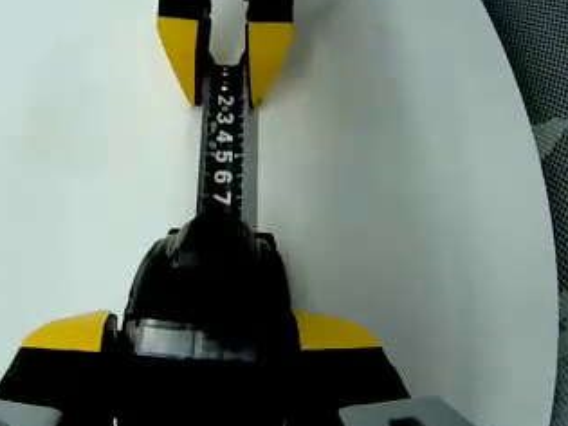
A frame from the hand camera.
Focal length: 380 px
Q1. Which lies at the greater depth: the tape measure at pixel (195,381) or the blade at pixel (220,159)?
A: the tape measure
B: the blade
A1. B

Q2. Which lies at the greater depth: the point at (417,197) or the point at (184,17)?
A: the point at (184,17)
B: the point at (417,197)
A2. B

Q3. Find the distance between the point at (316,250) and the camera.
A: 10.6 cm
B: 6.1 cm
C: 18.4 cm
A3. C

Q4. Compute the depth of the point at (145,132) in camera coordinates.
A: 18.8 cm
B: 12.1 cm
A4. A

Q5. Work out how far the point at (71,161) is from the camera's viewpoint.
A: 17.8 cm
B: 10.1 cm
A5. A

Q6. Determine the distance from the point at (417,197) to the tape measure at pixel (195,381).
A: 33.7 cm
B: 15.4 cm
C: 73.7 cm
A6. B

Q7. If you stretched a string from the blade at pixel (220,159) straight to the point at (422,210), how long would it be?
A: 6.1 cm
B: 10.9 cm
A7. B

